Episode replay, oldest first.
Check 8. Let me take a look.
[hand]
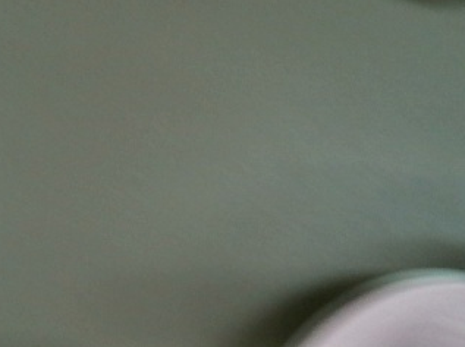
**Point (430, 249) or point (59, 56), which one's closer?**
Point (59, 56) is closer to the camera.

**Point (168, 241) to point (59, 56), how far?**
I get 0.103 m.

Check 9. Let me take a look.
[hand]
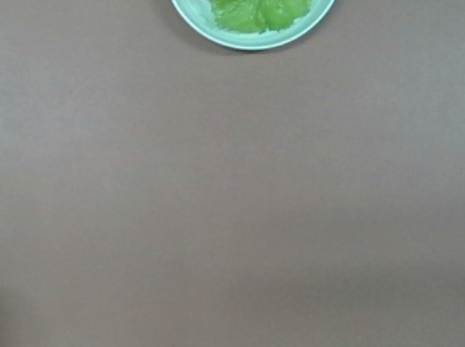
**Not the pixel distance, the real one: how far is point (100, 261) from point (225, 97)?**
Approximately 0.240 m.

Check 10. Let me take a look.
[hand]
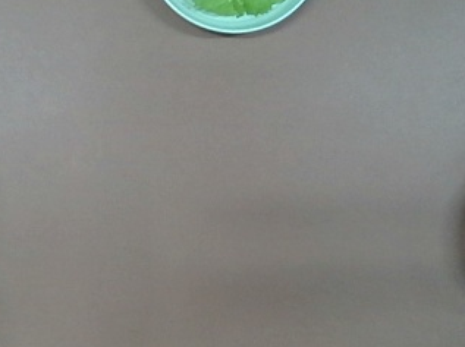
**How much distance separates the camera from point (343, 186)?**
It's 0.684 m away.

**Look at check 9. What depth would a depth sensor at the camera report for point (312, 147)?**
Approximately 0.677 m.

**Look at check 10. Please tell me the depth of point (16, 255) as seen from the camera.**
I'd say 0.624 m.

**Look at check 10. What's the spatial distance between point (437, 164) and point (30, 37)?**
Approximately 0.488 m.

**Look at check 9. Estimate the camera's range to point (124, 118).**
Point (124, 118) sits about 0.653 m away.

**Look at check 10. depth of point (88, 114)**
Depth: 0.629 m.

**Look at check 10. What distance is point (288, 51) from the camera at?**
About 0.663 m.

